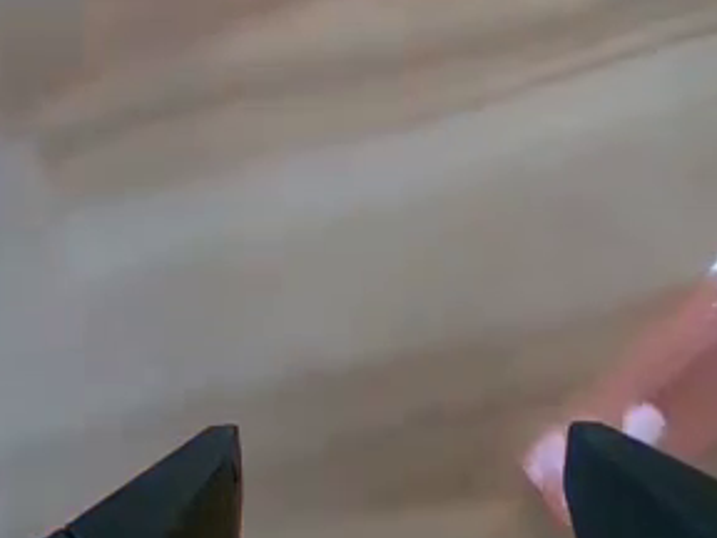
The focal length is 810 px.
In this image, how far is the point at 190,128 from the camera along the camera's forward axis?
0.636ft

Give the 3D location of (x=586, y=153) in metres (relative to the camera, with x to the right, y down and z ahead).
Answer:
(0.050, -0.025, 0.181)

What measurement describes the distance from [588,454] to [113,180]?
138 millimetres

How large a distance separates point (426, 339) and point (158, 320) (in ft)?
0.211

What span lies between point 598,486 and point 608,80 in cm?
11.3

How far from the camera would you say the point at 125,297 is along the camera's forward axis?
194 millimetres

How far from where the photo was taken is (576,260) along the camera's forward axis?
0.180 m

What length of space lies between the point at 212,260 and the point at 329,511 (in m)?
0.065

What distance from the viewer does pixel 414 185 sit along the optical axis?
0.186 metres

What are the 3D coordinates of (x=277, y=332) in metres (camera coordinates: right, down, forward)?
(-0.019, 0.015, 0.188)

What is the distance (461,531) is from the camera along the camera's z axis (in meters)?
0.180

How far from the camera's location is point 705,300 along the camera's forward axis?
174 mm

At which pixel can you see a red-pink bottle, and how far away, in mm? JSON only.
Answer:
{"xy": [678, 387], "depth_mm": 175}

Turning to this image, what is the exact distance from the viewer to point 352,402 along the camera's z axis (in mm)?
185

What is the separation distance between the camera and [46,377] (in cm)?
19.5
